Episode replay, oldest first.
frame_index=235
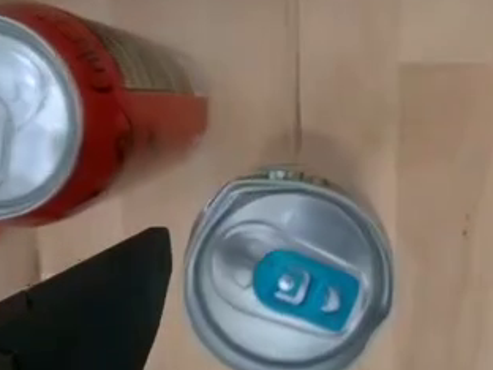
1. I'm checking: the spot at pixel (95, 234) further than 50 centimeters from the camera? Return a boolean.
false
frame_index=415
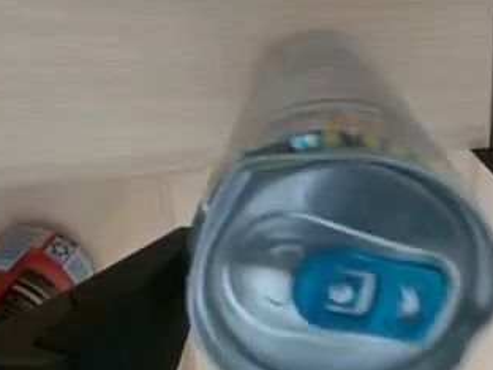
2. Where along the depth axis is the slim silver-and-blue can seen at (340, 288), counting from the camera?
The camera is separated from the slim silver-and-blue can seen at (340, 288) by 9.0 centimeters.
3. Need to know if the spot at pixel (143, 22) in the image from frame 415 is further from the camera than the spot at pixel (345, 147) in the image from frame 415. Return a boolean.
true
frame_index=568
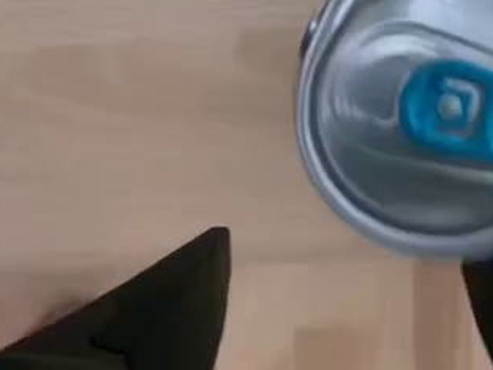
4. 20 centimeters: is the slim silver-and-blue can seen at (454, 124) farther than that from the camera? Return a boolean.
false
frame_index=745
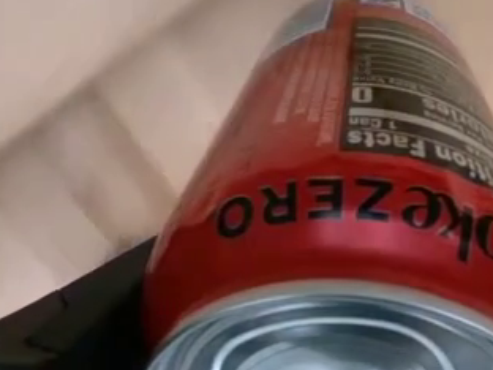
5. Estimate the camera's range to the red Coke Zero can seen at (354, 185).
The red Coke Zero can seen at (354, 185) lies at roughly 6.3 centimeters from the camera.
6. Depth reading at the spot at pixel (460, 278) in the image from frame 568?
The range from the camera to the spot at pixel (460, 278) in the image from frame 568 is 27.2 centimeters.
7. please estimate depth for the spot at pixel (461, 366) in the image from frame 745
The distance between the lens and the spot at pixel (461, 366) in the image from frame 745 is 6.4 centimeters.
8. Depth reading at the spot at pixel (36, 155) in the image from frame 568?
Seen from the camera, the spot at pixel (36, 155) in the image from frame 568 lies at a depth of 24.4 centimeters.
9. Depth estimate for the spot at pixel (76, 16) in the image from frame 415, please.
The z-distance from the camera to the spot at pixel (76, 16) in the image from frame 415 is 20.4 centimeters.
